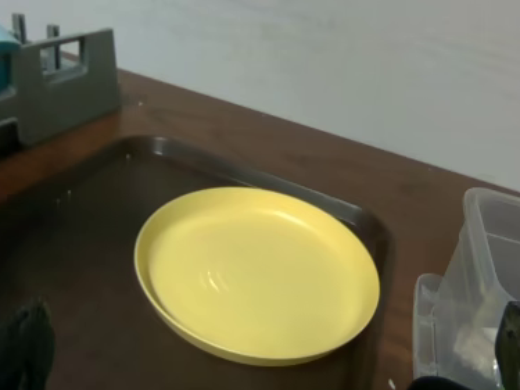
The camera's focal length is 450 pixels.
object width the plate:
0.181 meters
